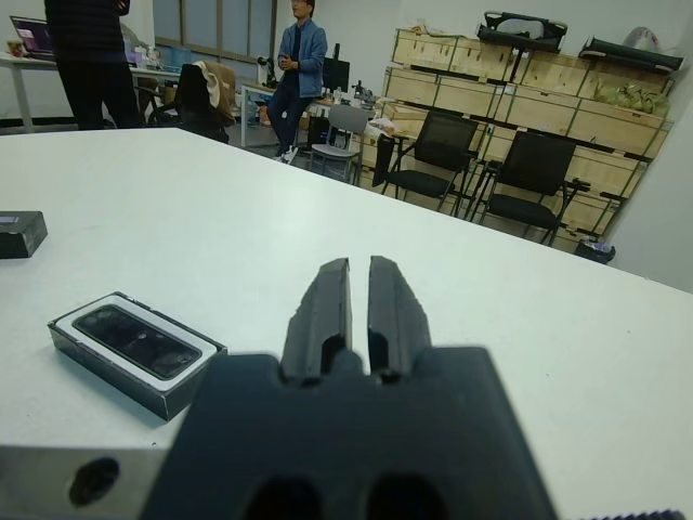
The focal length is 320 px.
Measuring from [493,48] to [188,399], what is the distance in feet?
11.41

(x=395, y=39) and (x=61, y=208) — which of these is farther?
(x=395, y=39)

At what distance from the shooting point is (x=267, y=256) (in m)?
0.38

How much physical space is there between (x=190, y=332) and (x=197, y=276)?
0.363 ft

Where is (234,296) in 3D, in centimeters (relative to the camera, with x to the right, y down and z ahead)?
(-11.7, 1.7, 30.6)

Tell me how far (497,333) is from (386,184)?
98.32 inches

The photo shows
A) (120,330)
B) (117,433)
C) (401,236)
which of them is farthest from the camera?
(401,236)

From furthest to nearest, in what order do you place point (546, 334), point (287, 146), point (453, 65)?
point (287, 146) → point (453, 65) → point (546, 334)

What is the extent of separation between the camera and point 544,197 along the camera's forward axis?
8.492ft

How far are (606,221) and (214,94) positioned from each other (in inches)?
122.72

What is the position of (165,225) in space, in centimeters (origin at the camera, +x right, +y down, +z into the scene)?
(-23.8, -6.4, 39.7)

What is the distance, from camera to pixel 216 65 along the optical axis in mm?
2287

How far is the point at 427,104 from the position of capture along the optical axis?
122.83 inches

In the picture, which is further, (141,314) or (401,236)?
(401,236)

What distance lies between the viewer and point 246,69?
4510mm

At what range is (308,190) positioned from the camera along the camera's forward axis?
626 mm

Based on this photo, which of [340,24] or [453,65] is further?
[340,24]

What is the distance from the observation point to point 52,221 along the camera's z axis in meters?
0.36

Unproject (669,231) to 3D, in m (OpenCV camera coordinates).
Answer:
(1.998, -0.298, 2.013)

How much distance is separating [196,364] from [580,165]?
3.04 metres

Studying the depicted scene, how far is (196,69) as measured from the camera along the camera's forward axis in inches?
88.42

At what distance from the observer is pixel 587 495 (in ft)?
0.66

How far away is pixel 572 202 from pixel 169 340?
3051 millimetres
